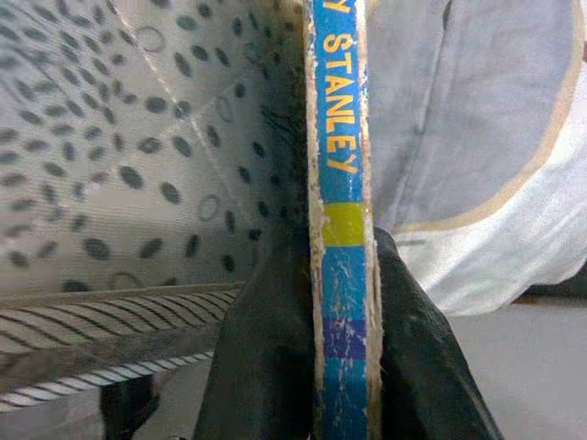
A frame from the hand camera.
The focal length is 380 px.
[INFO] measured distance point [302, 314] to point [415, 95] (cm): 17.5
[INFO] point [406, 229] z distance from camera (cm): 20.0
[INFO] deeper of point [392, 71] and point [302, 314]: point [392, 71]
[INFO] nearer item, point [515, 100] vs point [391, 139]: point [515, 100]
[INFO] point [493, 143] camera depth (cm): 18.1
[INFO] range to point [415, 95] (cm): 20.2
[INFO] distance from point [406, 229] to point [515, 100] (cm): 8.1
